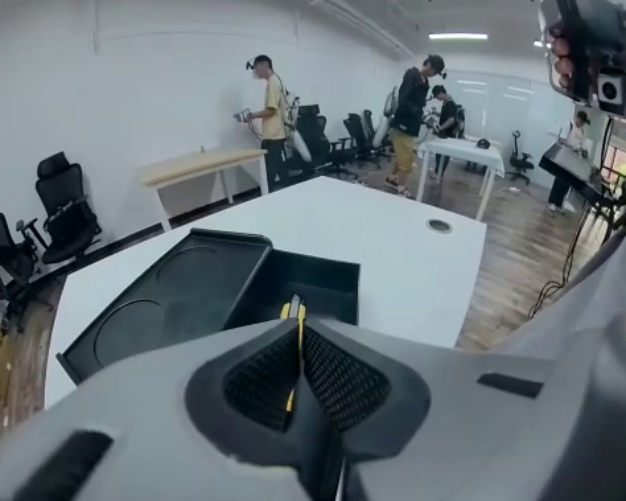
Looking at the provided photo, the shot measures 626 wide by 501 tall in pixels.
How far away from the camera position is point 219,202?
240.9 centimetres

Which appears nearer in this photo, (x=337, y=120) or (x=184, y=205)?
(x=184, y=205)

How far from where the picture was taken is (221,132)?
198.5 centimetres

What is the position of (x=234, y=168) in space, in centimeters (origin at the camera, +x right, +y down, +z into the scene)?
(-102.8, -105.9, 234.6)

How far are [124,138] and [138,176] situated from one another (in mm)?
418

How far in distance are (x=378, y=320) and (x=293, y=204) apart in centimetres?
41.4

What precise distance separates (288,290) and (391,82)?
6.272 meters

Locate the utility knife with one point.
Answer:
(296, 312)

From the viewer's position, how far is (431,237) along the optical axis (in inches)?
16.20

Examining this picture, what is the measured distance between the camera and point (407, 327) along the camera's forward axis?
0.249 m

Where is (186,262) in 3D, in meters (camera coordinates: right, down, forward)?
(-0.162, 0.019, 0.232)

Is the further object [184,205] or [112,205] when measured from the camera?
[184,205]

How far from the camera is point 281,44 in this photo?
1863 mm

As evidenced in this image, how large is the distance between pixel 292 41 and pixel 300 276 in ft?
11.261

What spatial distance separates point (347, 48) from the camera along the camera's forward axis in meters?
2.635

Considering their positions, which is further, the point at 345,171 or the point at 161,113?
the point at 345,171

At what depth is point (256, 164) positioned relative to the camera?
2.562 m

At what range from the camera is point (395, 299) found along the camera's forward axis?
28.7 cm
